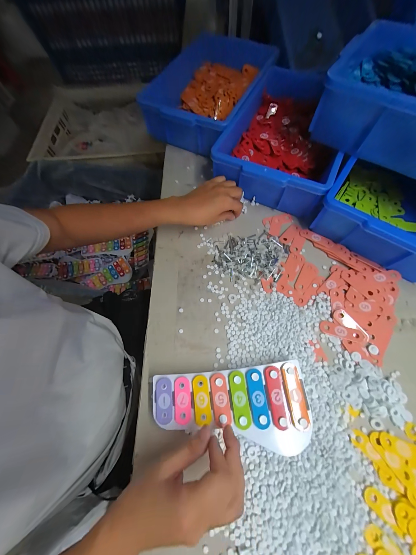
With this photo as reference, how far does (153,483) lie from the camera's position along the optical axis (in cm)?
20.0

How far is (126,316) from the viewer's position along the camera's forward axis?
45.0 centimetres

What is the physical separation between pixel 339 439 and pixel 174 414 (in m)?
0.245

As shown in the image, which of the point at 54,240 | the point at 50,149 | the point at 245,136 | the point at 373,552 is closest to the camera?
the point at 373,552

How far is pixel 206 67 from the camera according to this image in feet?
1.753

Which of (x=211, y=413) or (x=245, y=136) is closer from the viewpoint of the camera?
(x=211, y=413)

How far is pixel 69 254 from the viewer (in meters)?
0.950

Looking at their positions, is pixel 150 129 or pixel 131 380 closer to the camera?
pixel 131 380

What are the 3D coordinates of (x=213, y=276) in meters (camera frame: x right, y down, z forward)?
(0.012, -0.001, 0.394)

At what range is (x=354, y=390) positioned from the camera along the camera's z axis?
305 mm

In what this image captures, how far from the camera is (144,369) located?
330 millimetres

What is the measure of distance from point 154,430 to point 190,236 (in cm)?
35.7

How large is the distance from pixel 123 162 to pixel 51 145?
51.3 cm

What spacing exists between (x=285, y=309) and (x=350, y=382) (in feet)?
0.477

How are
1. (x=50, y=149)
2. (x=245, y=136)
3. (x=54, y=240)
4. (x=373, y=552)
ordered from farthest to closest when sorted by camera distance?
(x=50, y=149) → (x=245, y=136) → (x=54, y=240) → (x=373, y=552)

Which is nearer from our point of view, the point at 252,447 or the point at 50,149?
the point at 252,447

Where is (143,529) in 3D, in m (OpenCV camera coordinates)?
(-0.063, 0.247, 0.190)

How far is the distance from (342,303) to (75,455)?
0.472m

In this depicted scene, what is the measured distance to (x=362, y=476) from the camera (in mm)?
272

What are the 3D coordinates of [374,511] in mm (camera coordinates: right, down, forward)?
(222, 312, 257)

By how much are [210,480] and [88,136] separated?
1507mm

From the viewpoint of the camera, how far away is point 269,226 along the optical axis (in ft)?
1.417

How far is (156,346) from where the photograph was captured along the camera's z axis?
1.126 feet
